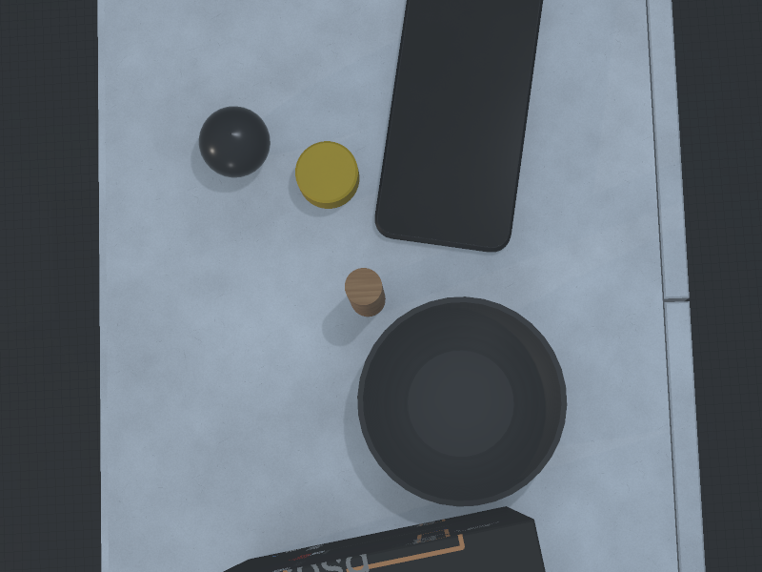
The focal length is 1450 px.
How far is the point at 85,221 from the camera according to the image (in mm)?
2144

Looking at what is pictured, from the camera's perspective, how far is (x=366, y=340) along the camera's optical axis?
810 mm

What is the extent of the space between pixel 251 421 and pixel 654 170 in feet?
0.877

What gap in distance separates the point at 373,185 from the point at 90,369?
137.4 centimetres

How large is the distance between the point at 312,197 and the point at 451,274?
89 mm

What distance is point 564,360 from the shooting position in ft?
2.640

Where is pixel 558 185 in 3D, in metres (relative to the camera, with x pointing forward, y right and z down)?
(0.817, 0.100, -0.057)

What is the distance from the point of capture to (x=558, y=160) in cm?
81.9

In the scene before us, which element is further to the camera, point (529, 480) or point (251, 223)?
point (251, 223)

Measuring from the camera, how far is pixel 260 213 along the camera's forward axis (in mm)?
821

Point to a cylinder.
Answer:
(327, 174)

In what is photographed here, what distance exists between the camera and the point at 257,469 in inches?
31.61

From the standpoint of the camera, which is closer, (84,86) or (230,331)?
(230,331)

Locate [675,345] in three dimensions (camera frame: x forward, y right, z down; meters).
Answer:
(0.804, 0.164, 0.033)

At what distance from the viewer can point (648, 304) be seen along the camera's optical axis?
31.78 inches

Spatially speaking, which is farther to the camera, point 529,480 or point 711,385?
point 711,385

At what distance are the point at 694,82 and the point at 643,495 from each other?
144.5cm

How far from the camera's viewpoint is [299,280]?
0.815 meters
